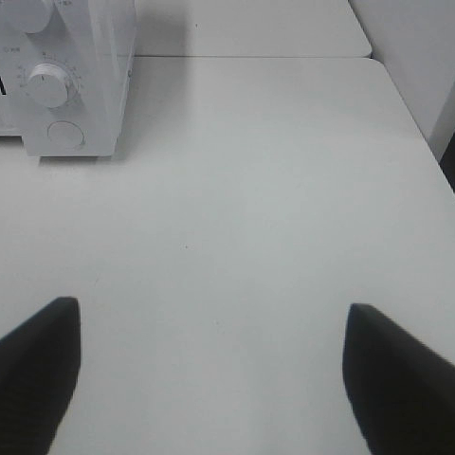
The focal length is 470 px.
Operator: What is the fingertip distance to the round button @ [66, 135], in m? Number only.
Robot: 0.412
